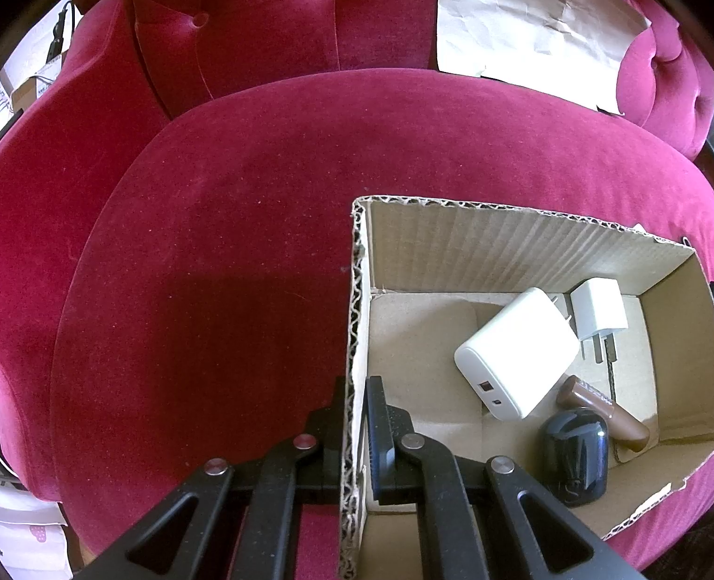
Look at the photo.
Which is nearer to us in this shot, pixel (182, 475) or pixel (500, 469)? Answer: pixel (500, 469)
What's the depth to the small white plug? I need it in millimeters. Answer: 112 millimeters
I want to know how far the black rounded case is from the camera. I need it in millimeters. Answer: 79 millimeters
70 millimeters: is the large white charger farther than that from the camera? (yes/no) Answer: yes
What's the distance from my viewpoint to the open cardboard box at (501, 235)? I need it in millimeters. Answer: 102 millimeters
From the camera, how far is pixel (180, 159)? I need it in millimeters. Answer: 226 millimeters
